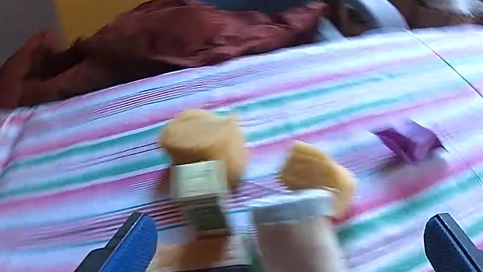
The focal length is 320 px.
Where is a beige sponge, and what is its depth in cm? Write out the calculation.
Position in the image: (307, 168)
Opposite edges: (286, 157), (351, 199)
Span in the image = sqrt((351 - 286)^2 + (199 - 157)^2) = 77 px
Real span: about 5.8 cm
Distance = focal length * real span / span in the image = 320 * 5.8 / 77 = 24.1 cm
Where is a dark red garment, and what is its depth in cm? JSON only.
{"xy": [170, 33], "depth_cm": 50.4}
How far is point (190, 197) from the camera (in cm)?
20.1
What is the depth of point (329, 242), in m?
0.200
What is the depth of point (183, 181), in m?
0.211
